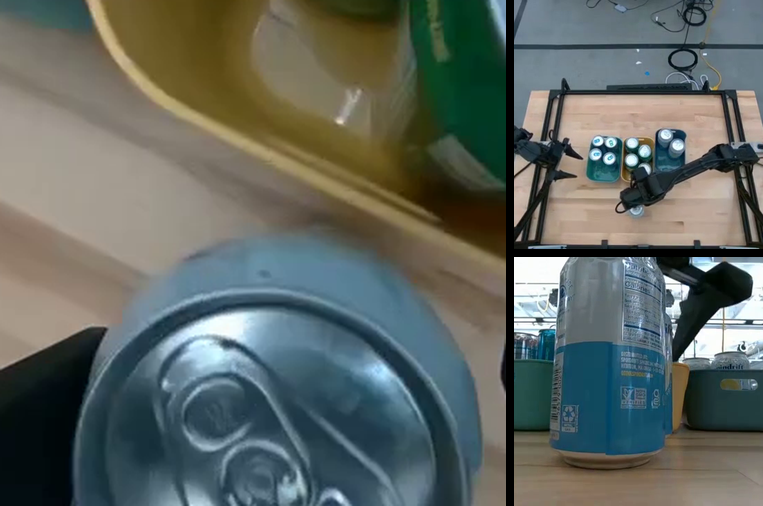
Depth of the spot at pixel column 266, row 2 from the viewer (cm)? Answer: 18.0 cm
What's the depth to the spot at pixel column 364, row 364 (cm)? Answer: 7.5 cm
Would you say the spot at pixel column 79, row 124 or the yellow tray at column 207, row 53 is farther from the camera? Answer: the spot at pixel column 79, row 124
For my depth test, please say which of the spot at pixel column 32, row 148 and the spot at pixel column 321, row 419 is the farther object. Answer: the spot at pixel column 32, row 148
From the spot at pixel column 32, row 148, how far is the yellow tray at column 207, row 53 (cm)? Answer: 7.8 cm
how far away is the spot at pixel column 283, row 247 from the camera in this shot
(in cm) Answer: 8.6 cm
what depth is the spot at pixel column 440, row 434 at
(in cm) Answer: 7.5 cm
